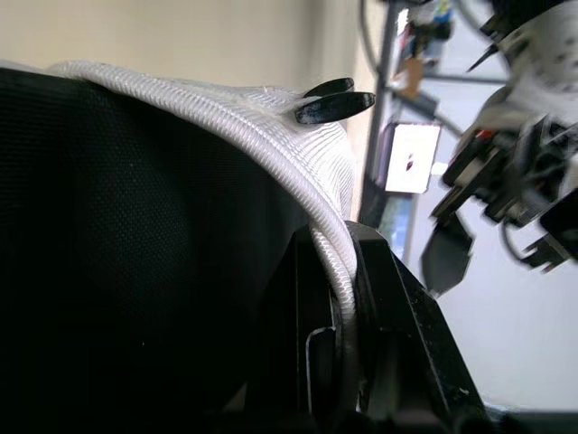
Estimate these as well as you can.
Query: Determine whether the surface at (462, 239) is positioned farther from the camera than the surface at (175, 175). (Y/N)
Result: Y
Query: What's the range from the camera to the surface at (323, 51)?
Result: Roughly 33.7cm from the viewpoint.
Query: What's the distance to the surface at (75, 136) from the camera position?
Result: About 6.4cm from the camera.
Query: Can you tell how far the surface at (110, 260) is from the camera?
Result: 7.2cm.
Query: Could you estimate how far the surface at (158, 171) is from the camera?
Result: About 7.6cm from the camera.
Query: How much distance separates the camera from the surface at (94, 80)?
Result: About 6.6cm.
